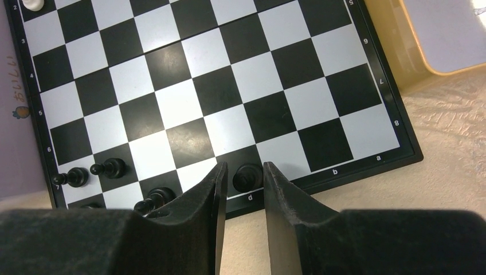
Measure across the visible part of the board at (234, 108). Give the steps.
Real size: about 29.1 cm
Edge pixels: (32, 108), (404, 108)
Apparent size = 404 - 32 = 372 px
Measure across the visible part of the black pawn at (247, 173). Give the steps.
Real size: about 2.0 cm
Edge pixels: (247, 164), (247, 191)
Apparent size = 191 - 164 = 27 px
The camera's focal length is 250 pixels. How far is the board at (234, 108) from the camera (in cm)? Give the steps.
Distance = focal length * real size / apparent size = 250 * 29.1 / 372 = 19.6 cm
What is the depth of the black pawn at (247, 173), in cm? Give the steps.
Distance = focal length * real size / apparent size = 250 * 2.0 / 27 = 18.5 cm
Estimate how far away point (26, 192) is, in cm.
19.1
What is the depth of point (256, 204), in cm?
18.0
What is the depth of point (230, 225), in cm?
19.7
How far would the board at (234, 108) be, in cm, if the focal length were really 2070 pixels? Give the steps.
Distance = focal length * real size / apparent size = 2070 * 29.1 / 372 = 161.9 cm
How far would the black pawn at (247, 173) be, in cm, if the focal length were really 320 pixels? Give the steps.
Distance = focal length * real size / apparent size = 320 * 2.0 / 27 = 23.7 cm
